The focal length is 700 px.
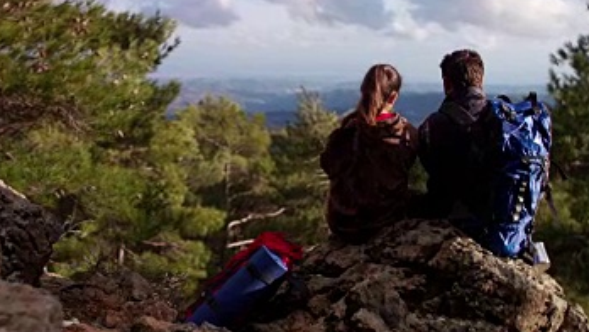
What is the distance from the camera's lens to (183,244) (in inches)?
776

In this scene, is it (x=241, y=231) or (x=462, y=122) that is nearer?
(x=462, y=122)

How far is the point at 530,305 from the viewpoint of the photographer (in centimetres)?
490

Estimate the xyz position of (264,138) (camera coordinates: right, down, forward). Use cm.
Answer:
(-137, -126, 3200)

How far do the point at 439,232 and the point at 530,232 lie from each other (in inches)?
27.4

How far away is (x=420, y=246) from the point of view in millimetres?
5176

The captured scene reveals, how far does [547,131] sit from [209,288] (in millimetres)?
2679

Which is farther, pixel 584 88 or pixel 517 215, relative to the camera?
pixel 584 88

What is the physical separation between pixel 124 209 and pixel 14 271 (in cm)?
649

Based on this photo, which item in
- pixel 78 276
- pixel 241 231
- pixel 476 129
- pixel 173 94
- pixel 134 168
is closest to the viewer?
pixel 476 129

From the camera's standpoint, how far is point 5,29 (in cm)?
792

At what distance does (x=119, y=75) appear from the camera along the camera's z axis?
380 inches

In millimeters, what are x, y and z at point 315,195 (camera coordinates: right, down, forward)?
(764, 1107, 26225)

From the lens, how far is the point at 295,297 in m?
5.23

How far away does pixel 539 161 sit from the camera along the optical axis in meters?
4.98

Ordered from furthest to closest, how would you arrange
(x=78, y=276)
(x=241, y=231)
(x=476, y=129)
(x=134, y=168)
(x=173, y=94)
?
(x=241, y=231) > (x=134, y=168) > (x=173, y=94) > (x=78, y=276) > (x=476, y=129)

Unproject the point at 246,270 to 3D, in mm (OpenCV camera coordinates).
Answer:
(-344, 739, 4963)

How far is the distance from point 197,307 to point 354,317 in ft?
4.12

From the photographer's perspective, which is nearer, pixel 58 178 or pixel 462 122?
pixel 462 122

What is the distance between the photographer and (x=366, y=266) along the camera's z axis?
5271 millimetres

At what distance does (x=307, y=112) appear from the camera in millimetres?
28345

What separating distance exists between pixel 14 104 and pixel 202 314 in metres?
4.88

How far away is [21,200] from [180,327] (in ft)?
7.47
